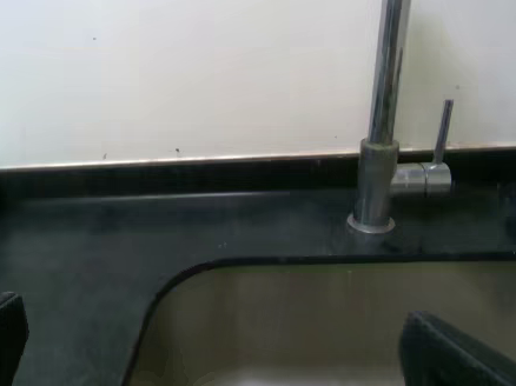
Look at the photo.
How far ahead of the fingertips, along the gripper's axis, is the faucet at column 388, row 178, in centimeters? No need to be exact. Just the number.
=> 29
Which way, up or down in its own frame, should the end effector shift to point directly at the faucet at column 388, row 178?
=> down
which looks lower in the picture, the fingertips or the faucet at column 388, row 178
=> the fingertips
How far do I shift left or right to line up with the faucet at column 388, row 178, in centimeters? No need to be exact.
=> right: 18
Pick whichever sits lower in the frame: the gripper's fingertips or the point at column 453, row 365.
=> the point at column 453, row 365
